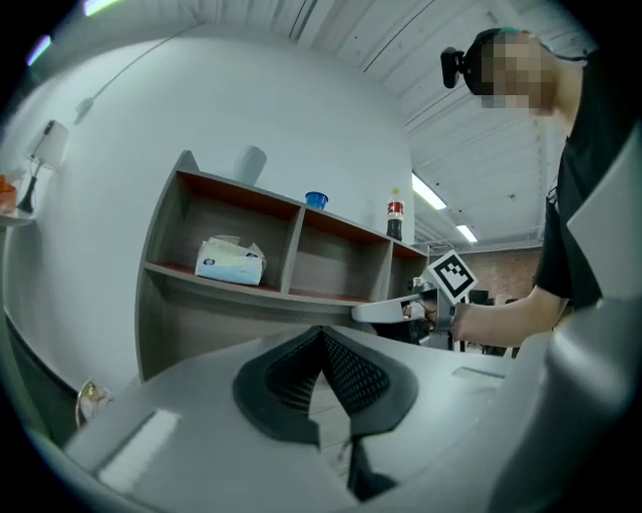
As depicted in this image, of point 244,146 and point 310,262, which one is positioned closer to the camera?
point 244,146

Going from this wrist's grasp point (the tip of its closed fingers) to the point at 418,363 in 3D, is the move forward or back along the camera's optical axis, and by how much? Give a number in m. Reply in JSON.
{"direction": "back", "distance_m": 0.064}

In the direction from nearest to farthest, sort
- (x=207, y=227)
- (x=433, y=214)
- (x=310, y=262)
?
(x=207, y=227) → (x=310, y=262) → (x=433, y=214)

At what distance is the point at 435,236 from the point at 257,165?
495.0cm

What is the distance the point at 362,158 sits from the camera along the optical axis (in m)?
0.64

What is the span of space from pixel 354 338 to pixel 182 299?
463 mm

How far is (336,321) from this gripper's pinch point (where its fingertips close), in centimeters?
44.3

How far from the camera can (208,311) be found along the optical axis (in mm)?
345

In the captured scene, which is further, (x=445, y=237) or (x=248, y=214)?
(x=445, y=237)

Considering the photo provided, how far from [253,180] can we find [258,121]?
329mm

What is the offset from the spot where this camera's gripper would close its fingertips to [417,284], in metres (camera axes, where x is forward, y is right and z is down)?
(0.121, 0.158, -0.001)

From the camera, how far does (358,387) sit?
0.205 ft

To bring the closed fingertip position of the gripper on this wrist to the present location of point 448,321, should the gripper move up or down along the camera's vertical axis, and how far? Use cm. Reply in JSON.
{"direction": "down", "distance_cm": 3.6}

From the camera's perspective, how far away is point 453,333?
0.16 meters

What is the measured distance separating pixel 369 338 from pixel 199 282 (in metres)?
0.31

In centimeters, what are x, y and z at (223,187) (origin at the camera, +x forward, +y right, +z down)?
(29.8, -22.5, -15.3)

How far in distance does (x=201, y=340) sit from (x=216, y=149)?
586 mm

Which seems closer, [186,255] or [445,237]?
[186,255]

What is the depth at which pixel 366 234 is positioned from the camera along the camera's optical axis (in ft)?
1.53

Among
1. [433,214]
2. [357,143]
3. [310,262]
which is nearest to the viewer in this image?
[310,262]

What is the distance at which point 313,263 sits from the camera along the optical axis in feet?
1.61

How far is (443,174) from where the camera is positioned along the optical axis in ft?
5.98

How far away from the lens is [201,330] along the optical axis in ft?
1.08

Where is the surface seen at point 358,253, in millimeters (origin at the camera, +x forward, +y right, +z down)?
(570, 145, 0)

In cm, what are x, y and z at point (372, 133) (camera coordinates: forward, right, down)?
(70.1, 29.4, -68.4)

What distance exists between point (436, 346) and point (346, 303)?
0.782ft

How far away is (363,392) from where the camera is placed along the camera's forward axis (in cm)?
6.3
